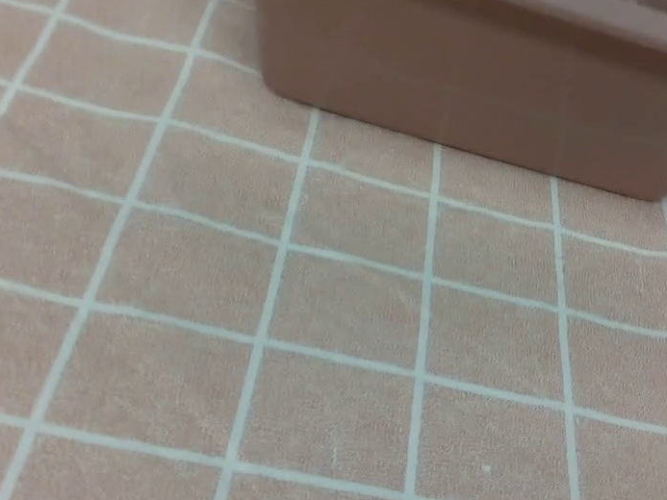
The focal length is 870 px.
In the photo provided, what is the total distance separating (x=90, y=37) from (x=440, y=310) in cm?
15.7

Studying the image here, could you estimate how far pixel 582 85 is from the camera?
281mm

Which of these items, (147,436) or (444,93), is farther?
(444,93)

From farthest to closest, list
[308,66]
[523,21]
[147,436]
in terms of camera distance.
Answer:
1. [308,66]
2. [523,21]
3. [147,436]

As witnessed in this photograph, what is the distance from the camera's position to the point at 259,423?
0.757ft

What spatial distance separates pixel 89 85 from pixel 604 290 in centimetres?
18.8

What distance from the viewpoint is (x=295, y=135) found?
0.310 m

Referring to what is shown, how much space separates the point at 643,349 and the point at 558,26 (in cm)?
10.9

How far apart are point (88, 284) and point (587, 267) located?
0.543 ft

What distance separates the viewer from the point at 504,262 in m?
0.292

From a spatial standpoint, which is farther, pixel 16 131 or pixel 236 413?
pixel 16 131

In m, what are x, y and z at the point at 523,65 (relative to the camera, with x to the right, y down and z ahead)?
(0.062, -0.060, 0.279)

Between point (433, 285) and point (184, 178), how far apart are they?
0.283ft

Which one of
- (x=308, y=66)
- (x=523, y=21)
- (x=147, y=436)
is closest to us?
(x=147, y=436)

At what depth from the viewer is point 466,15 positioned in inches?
10.43

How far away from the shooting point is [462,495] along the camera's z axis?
0.754ft

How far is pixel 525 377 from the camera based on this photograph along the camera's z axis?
10.29 inches

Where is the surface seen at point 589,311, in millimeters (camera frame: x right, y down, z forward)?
(87, 21, 287)

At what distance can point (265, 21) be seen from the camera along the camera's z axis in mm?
288

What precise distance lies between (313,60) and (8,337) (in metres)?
0.133

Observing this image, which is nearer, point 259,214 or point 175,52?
point 259,214

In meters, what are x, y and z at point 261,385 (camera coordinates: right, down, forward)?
(-0.019, 0.037, 0.239)

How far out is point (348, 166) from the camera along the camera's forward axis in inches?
12.02
